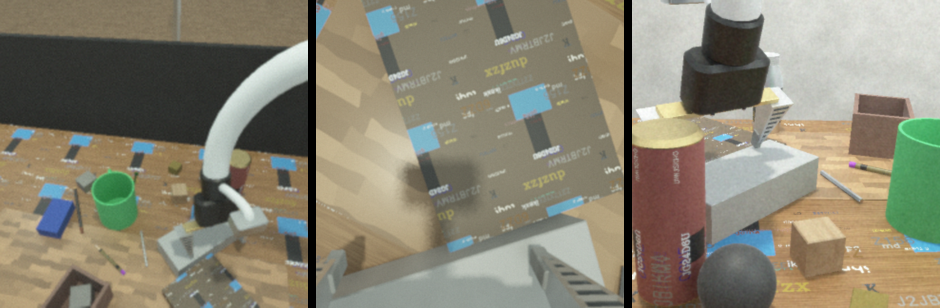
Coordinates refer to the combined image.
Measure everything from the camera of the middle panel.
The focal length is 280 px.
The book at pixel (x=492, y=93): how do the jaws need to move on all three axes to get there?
Right by 3.4 centimeters, up by 8.2 centimeters, forward by 5.3 centimeters

